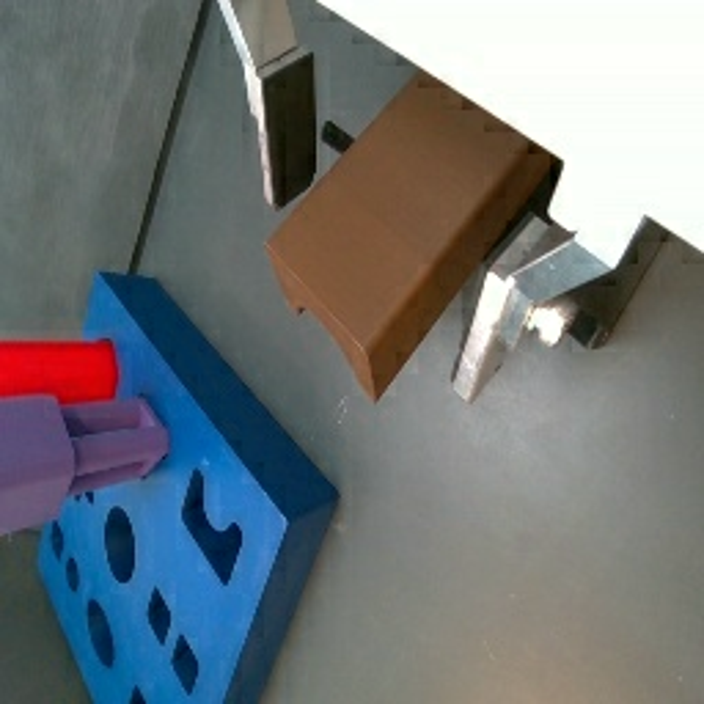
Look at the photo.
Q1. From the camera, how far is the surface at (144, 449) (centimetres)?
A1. ~27.0 centimetres

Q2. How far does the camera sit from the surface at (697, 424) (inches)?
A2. ~6.8 inches

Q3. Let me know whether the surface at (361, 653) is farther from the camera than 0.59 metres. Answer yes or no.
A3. no

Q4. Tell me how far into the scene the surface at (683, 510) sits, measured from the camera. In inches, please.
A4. ~6.9 inches

